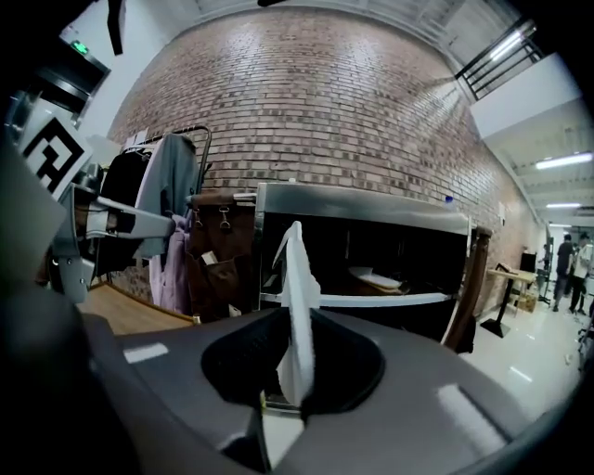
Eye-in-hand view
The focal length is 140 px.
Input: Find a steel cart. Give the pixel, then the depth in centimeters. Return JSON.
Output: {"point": [363, 209], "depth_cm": 33}
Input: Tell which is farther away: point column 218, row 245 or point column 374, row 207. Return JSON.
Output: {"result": "point column 218, row 245"}
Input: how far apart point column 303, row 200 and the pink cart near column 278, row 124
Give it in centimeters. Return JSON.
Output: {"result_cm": null}
